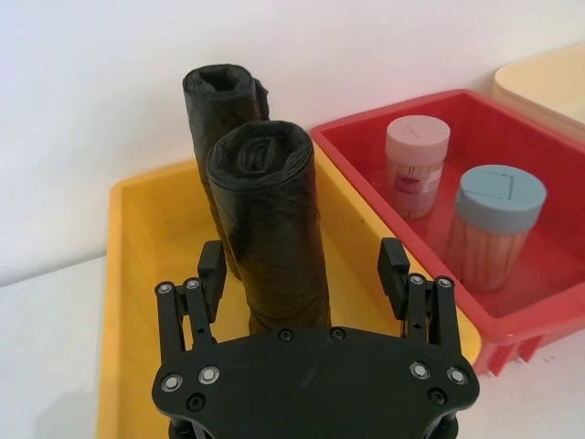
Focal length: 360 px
> Do you think the blue-lidded jar at (498,230) or the pink-lidded jar at (418,165) is closer to the camera?
The blue-lidded jar.
> Identify whichever of the garbage bag at (270,230) and the red plastic bin at (366,196) lies farther from the camera.
The red plastic bin.
> the depth at the yellow plastic bin at (138,275)?
Around 26.9 centimeters.
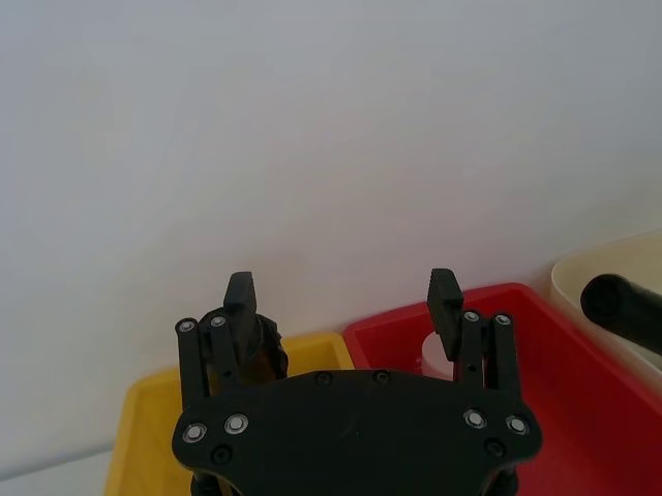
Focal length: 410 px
> Do you think the spot at pixel (535,367) or the spot at pixel (457,118) is closer to the camera?
The spot at pixel (457,118).
> Identify whichever of the spot at pixel (644,147) and the spot at pixel (310,200) lies farther from the camera.
The spot at pixel (644,147).
> the depth at the spot at pixel (191,83)?
Around 24.0 centimeters.
